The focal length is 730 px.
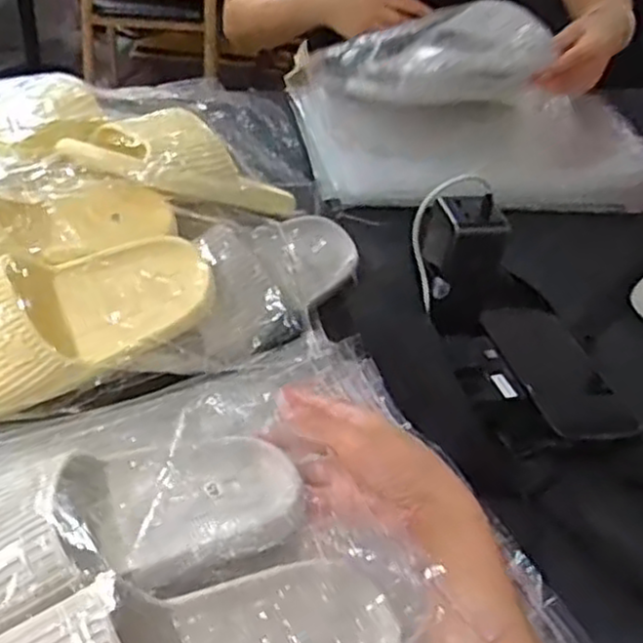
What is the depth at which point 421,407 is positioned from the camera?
0.582 m

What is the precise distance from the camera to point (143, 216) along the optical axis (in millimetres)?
626

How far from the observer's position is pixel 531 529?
0.540m

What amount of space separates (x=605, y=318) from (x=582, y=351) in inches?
3.03

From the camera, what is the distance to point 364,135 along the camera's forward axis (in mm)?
1002

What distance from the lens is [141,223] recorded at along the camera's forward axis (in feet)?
2.063

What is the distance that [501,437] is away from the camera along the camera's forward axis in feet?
1.940

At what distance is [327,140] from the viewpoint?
3.058 feet

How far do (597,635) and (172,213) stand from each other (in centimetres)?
45.1

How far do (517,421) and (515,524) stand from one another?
8.6 cm

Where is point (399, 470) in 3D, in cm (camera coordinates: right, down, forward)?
(4.5, 8.9, 43.9)

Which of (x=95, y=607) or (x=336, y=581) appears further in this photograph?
(x=336, y=581)

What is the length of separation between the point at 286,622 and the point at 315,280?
1.229ft

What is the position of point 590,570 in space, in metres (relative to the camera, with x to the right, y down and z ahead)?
(0.182, 0.171, 0.519)

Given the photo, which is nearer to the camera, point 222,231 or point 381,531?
point 381,531

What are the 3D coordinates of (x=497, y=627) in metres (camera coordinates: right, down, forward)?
(0.091, 0.160, 0.390)

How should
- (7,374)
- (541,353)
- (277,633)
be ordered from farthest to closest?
1. (541,353)
2. (7,374)
3. (277,633)

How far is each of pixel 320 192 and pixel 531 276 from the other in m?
0.251

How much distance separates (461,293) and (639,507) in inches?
9.18

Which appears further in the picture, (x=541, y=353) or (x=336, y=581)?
(x=541, y=353)

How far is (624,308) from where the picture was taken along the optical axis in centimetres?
76.4

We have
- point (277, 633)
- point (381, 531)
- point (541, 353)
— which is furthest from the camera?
point (541, 353)

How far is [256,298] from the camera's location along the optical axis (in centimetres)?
61.4
